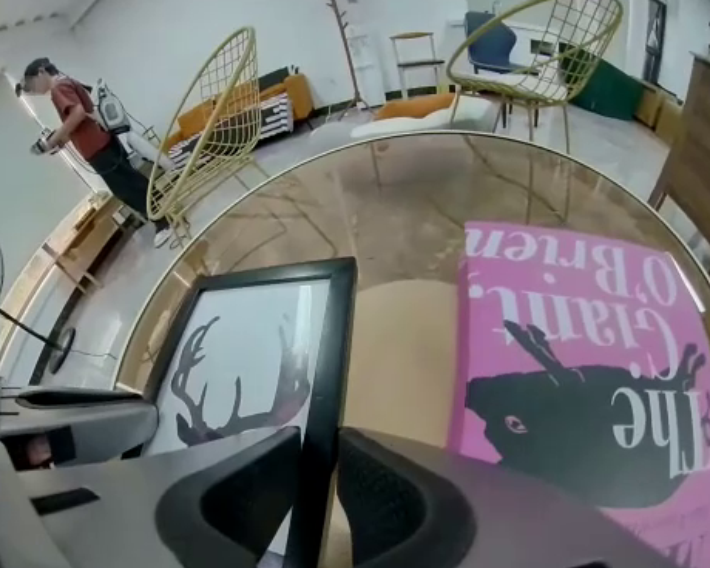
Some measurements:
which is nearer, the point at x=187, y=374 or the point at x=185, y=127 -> the point at x=187, y=374
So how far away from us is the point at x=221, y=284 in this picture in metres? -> 0.147 metres
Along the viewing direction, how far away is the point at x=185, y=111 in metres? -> 2.112 metres
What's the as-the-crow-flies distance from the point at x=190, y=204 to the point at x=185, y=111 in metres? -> 3.016 metres
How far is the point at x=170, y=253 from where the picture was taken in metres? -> 1.240 metres
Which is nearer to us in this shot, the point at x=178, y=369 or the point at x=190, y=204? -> the point at x=178, y=369
